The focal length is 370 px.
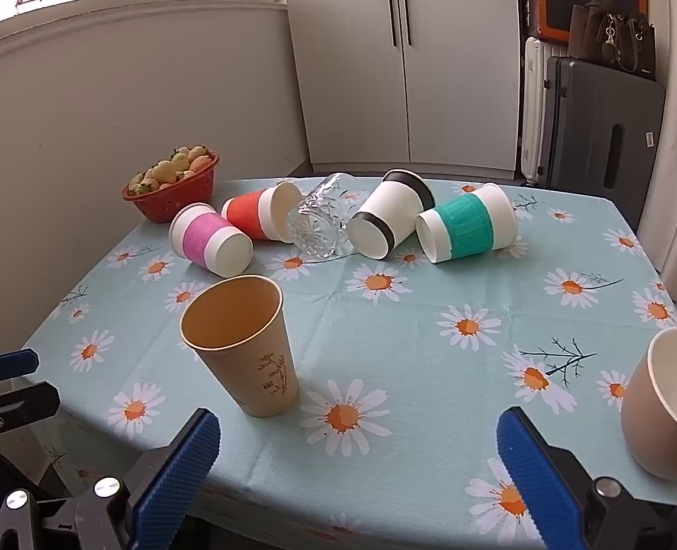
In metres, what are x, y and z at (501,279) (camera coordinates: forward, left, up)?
(0.346, -0.166, -0.001)

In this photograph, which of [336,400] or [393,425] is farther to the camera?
[336,400]

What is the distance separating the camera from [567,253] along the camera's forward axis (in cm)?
36.9

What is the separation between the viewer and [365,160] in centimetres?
174.0

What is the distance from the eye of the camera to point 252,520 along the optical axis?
27.2 centimetres

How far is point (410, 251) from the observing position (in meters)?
0.41

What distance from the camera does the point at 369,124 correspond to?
162.0cm

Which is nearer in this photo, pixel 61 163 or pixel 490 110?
pixel 61 163

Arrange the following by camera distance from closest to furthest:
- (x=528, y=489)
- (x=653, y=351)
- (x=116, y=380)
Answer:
(x=528, y=489), (x=653, y=351), (x=116, y=380)

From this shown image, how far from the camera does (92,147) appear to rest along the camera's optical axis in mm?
707

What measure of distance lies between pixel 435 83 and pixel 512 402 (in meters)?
1.53

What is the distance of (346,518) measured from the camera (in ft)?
0.61

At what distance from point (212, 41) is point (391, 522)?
4.493ft

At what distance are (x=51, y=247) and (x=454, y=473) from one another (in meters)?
0.87

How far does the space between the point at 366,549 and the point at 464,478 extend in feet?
0.30

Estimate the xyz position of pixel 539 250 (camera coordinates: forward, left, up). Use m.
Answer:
(0.378, -0.233, 0.034)

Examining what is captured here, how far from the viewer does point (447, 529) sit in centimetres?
16.9

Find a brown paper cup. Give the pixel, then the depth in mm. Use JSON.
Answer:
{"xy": [247, 353], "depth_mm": 205}

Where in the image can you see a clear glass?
(318, 217)
